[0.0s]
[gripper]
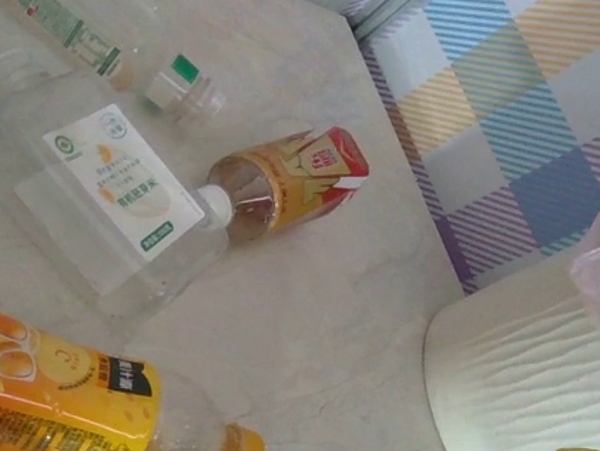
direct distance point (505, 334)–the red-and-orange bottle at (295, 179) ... 22.5 centimeters
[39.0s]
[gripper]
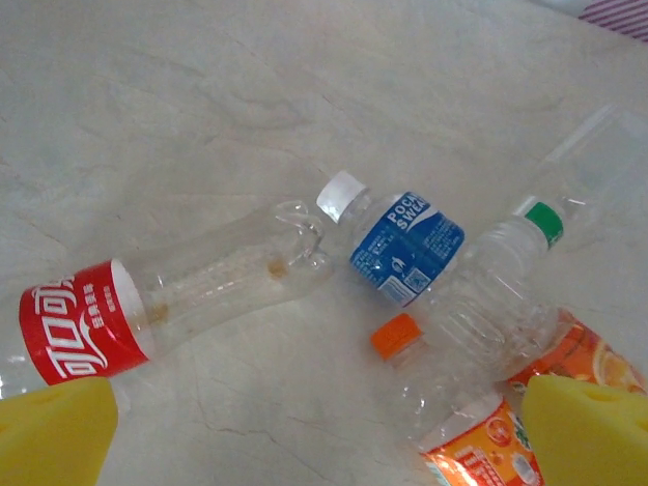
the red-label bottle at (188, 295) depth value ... 26.8 centimeters
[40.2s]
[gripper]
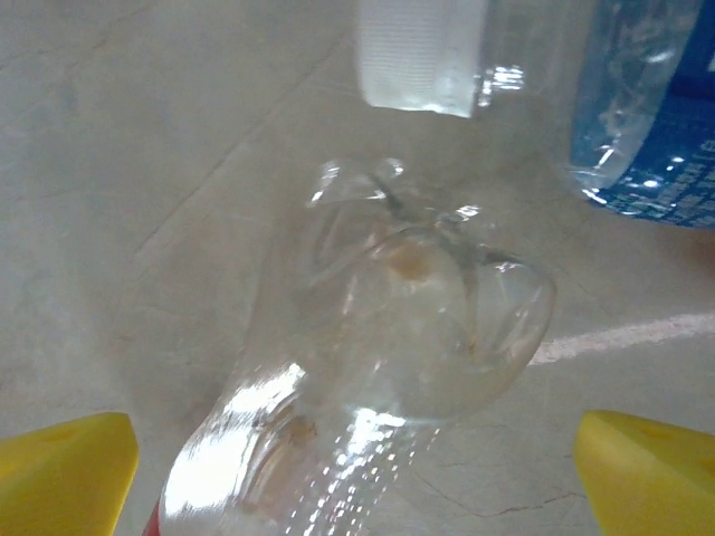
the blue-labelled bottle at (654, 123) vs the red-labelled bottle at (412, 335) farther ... the red-labelled bottle
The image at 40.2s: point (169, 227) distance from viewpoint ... 14.6 centimeters
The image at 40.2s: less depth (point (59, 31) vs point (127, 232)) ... point (59, 31)
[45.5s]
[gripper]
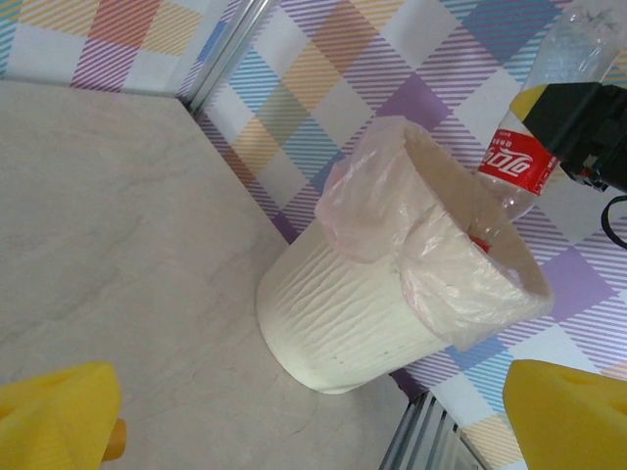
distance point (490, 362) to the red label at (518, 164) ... 41.5 centimeters
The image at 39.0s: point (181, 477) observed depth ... 23.1 centimeters
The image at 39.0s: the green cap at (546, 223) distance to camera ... 27.5 centimeters
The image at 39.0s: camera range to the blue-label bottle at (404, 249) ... 23.7 centimeters
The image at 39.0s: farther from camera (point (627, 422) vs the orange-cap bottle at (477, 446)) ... the orange-cap bottle at (477, 446)
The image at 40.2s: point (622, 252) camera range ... 11.7 centimeters
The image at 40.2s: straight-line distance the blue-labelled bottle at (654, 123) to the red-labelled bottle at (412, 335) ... 8.9 centimeters
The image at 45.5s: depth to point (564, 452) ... 7.4 centimeters
